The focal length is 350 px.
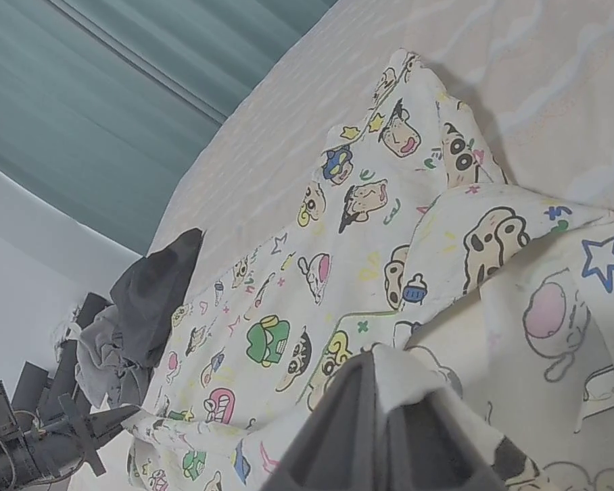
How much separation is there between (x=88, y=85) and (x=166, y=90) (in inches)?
18.92

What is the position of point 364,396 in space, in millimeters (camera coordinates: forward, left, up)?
(78, -12, -35)

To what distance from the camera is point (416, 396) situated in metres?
0.075

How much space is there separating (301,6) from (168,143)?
3.606 ft

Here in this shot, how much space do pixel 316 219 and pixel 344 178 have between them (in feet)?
0.161

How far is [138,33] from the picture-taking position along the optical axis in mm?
1430

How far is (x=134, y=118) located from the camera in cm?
181.8

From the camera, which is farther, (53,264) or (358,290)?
(53,264)

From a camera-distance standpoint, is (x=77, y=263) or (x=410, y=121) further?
(x=77, y=263)

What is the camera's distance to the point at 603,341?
0.360ft

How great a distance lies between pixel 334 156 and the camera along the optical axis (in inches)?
14.05

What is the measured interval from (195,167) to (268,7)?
2.508 feet

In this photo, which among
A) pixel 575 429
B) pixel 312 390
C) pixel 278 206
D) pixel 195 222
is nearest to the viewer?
pixel 575 429

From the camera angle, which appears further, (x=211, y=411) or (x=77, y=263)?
(x=77, y=263)

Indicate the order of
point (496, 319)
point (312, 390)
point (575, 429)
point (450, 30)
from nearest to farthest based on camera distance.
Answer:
1. point (575, 429)
2. point (496, 319)
3. point (312, 390)
4. point (450, 30)

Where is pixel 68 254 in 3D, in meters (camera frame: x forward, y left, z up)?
(2.463, 1.795, -0.130)

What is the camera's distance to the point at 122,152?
2020 mm

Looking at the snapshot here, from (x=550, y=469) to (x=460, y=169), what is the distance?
0.160 meters

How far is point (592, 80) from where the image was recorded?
0.141 metres

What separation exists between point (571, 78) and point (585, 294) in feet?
0.439

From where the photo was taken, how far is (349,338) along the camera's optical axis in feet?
0.731

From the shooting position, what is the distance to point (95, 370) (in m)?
0.918

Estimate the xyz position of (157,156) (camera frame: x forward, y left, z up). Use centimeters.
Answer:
(202.2, 91.0, 50.2)
